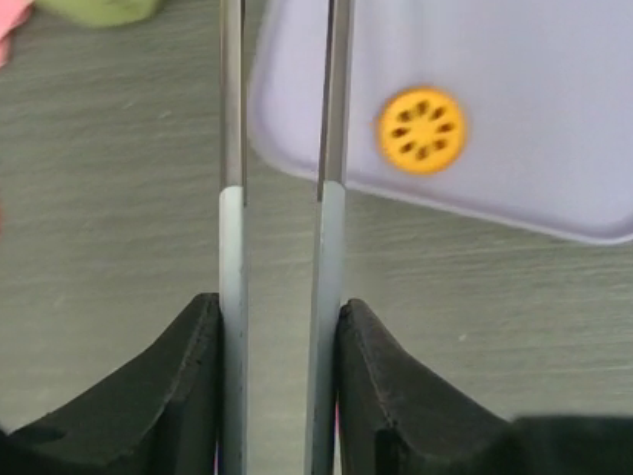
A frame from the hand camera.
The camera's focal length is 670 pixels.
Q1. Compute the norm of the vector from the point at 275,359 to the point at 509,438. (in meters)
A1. It's about 0.336 m.

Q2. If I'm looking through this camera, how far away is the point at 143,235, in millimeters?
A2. The point at 143,235 sits about 373 mm away.

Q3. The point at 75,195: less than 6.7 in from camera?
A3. No

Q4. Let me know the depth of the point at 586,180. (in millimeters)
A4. 346 mm.

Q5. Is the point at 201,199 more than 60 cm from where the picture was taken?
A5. No

